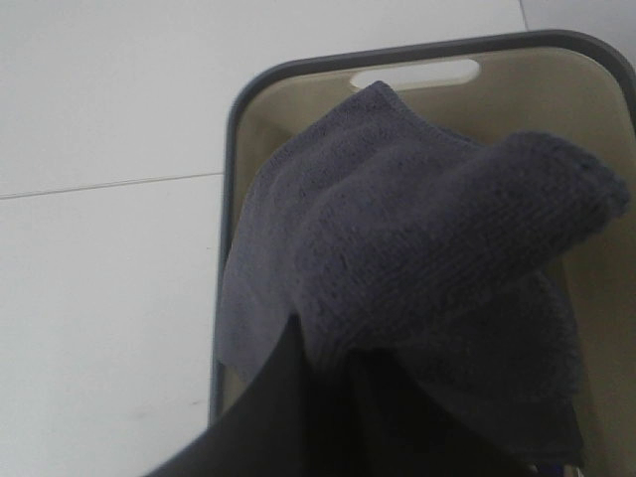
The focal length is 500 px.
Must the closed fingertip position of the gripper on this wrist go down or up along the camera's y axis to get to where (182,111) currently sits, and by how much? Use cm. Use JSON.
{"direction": "up", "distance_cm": 15.6}

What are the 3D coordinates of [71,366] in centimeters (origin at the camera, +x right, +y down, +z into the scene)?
(-24.3, 14.2, 49.3)

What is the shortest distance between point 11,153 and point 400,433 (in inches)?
25.42

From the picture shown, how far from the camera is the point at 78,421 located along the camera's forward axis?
0.47 m

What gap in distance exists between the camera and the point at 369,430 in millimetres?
71

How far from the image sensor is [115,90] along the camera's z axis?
1.951 ft

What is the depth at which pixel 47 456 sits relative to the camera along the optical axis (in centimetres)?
46.3

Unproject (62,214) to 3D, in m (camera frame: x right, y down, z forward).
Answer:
(-0.284, -0.008, 0.556)

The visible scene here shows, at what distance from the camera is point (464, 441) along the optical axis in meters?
0.07

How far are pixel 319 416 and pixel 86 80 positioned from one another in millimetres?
619

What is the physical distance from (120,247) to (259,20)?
30.8cm

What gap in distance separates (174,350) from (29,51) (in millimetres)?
443

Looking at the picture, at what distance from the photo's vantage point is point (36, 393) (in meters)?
0.49

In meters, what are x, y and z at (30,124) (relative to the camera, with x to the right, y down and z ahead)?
(-0.343, -0.115, 0.598)

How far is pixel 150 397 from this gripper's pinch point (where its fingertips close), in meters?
0.41

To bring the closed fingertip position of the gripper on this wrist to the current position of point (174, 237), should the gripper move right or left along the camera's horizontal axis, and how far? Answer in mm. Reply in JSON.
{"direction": "left", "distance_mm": 151}

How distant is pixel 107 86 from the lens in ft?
1.97

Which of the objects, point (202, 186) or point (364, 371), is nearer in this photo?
point (364, 371)

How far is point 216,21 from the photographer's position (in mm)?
605

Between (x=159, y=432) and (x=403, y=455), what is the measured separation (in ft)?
1.48

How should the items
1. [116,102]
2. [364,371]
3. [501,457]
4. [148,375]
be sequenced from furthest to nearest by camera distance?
1. [116,102]
2. [148,375]
3. [364,371]
4. [501,457]

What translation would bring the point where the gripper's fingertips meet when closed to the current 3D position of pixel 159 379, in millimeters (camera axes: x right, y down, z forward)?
(-150, 118, 353)

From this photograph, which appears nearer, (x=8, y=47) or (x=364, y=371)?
(x=364, y=371)

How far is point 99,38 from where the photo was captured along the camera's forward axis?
62.9cm

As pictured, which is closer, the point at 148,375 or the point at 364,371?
the point at 364,371

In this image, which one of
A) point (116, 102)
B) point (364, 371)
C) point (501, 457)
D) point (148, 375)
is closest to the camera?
point (501, 457)

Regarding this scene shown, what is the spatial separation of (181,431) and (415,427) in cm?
43.6
